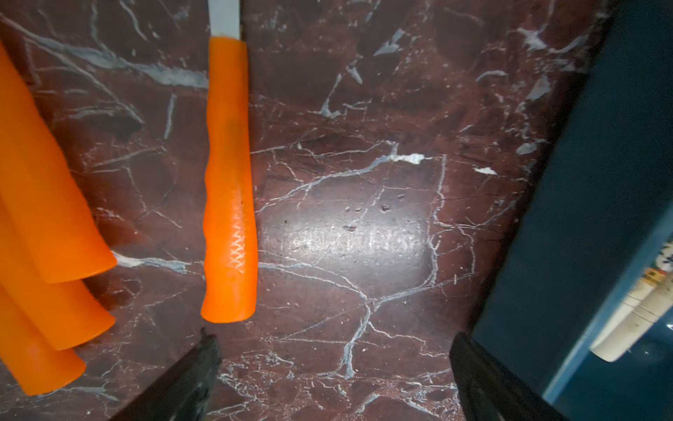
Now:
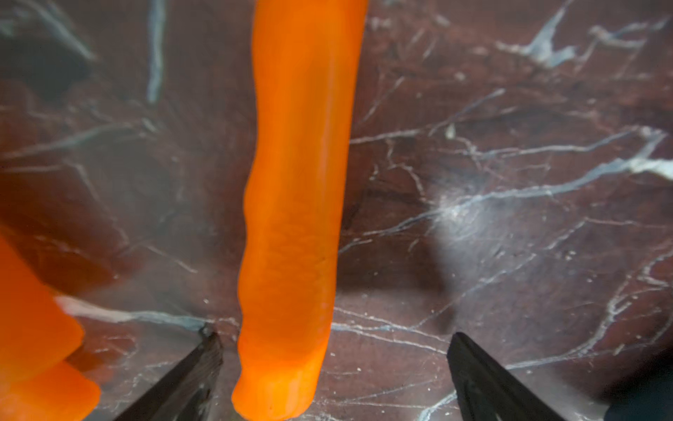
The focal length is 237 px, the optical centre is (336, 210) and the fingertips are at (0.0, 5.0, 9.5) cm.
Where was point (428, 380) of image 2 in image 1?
[339, 313]
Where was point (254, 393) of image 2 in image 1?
[213, 297]
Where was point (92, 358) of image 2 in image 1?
[111, 298]
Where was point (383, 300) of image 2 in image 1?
[291, 244]
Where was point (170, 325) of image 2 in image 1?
[163, 268]
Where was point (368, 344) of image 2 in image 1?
[290, 279]
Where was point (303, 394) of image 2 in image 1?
[243, 294]
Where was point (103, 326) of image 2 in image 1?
[123, 270]
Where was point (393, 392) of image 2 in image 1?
[317, 326]
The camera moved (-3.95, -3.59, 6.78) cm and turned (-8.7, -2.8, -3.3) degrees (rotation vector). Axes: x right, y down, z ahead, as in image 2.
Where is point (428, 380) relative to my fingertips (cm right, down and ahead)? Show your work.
Match in image 1: (339, 313)
Lens distortion: small
Corrected for the turn = (339, 313) rotated by (8.7, 2.8, 3.3) degrees = (346, 273)
Parallax in y = 273 − 380 = -107 px
Pixels from centre = 273 − 210 = 63 px
Depth = (focal length × move down − pixels from centre × move ahead) ÷ parallax = (237 × (-3.59) − 63 × 6.78) ÷ (-107) = (-850.83 − 427.14) ÷ (-107) = -1277.97 ÷ (-107) = 11.9 cm
Right of the camera ≈ 4.7 cm
Down from the camera ≈ 8.0 cm
From the fingertips = (right, down, depth) − fingertips = (4.7, 8.0, 11.9) − (0.0, 5.0, 9.5) = (4.7, 3.0, 2.4) cm
Between the fingers? no
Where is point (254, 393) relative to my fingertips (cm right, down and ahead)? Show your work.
Match in image 1: (213, 297)
Lens distortion: small
Corrected for the turn = (213, 297) rotated by (8.7, 2.8, 3.3) degrees = (228, 250)
Parallax in y = 250 − 393 = -143 px
Pixels from centre = 250 − 210 = 40 px
Depth = (focal length × move down − pixels from centre × move ahead) ÷ parallax = (237 × (-3.59) − 40 × 6.78) ÷ (-143) = (-850.83 − 271.2) ÷ (-143) = -1122.03 ÷ (-143) = 7.8 cm
Right of the camera ≈ -2.7 cm
Down from the camera ≈ 5.7 cm
From the fingertips = (right, down, depth) − fingertips = (-2.7, 5.7, 7.8) − (0.0, 5.0, 9.5) = (-2.7, 0.7, -1.7) cm
Between the fingers? maybe
